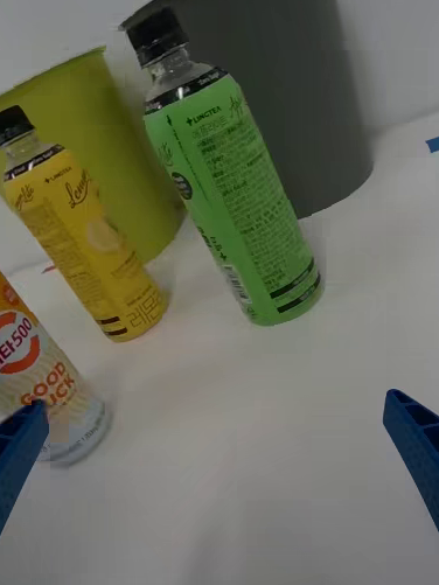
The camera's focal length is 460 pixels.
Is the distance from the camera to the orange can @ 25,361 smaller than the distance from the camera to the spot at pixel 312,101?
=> Yes.
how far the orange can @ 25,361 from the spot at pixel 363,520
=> 7.7 inches.
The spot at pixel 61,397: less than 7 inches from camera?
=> No.
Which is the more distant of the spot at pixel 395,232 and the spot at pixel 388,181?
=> The spot at pixel 388,181.
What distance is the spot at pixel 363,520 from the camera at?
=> 7.4 inches.
